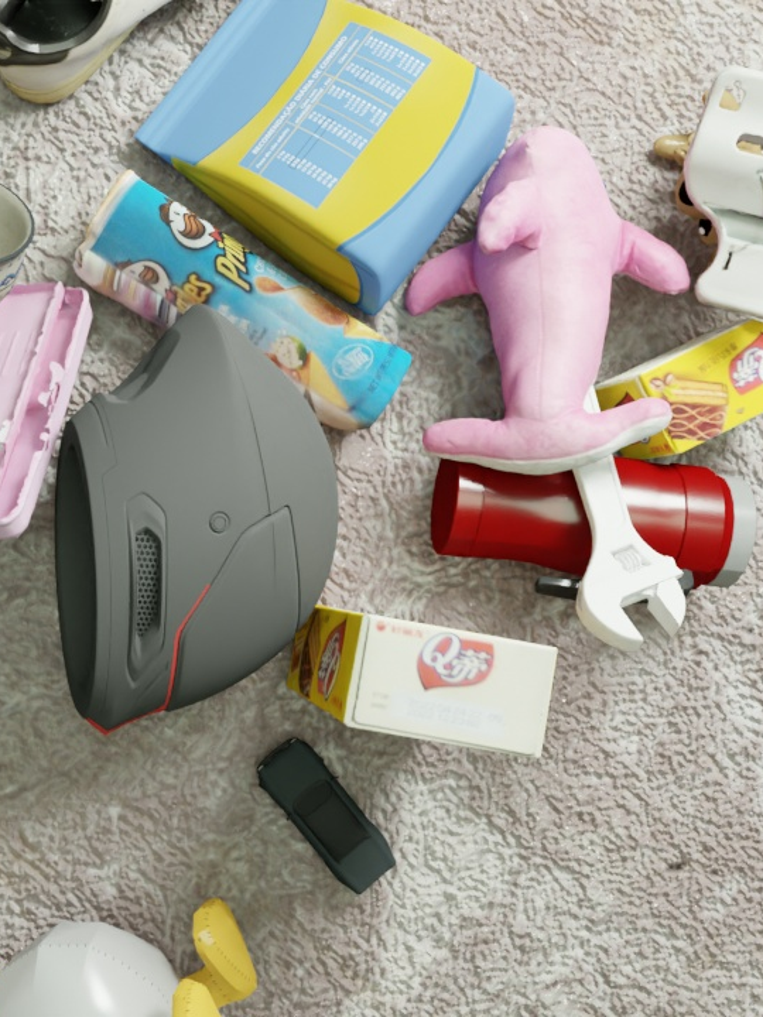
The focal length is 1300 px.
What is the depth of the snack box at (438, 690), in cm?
78.8
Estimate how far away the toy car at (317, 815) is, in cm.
87.8
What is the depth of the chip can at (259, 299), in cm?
87.0
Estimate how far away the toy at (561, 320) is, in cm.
83.8
